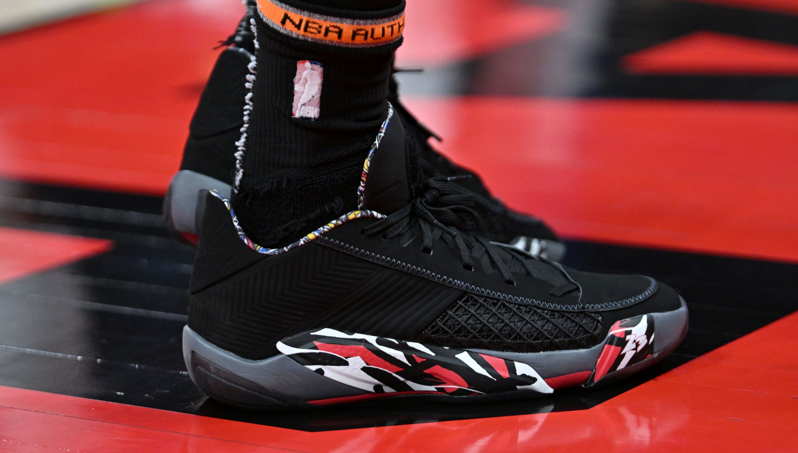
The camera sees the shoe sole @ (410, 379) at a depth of 681mm.
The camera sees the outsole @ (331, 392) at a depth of 676mm.
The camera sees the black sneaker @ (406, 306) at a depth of 675mm.
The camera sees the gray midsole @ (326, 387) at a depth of 673mm.
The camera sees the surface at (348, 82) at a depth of 637mm.
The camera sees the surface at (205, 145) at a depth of 831mm.
